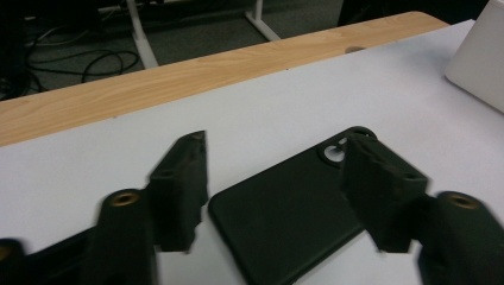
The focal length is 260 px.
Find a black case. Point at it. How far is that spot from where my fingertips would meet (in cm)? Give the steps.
Where the fingertips would meet: at (275, 157), depth ≈ 11.2 cm
Black case: at (285, 219), depth ≈ 17.9 cm
Forward = object depth - fingertip depth = 17.9 - 11.2 = 6.7 cm
Right of the fingertips ≈ 1.4 cm
Down from the fingertips ≈ 4.7 cm
Straight-line distance = sqrt(forward^2 + right^2 + down^2) = sqrt(6.7^2 + 1.4^2 + 4.7^2) = 8.3 cm
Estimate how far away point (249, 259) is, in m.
0.160
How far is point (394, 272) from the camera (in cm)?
17.0
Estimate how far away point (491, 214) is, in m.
0.063
